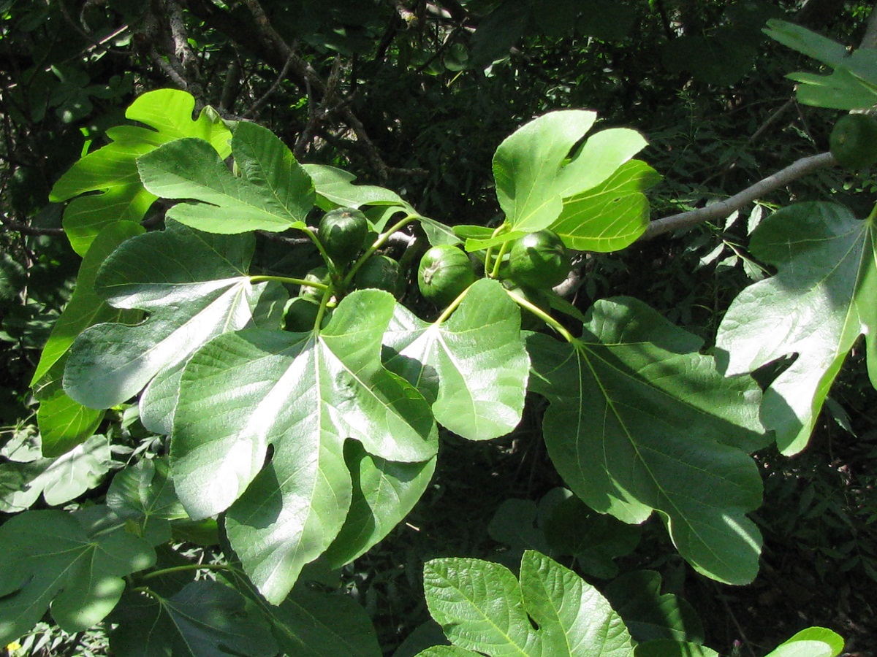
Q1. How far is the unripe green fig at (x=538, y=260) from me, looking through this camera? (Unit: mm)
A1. 699mm

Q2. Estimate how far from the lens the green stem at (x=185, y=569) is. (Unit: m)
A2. 0.871m

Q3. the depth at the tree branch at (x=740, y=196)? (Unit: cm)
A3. 75.5cm

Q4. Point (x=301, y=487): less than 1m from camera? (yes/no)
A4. Yes

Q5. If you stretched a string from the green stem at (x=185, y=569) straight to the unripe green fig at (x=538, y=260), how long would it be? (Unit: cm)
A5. 38.9cm

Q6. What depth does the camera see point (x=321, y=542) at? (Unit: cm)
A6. 61.6cm

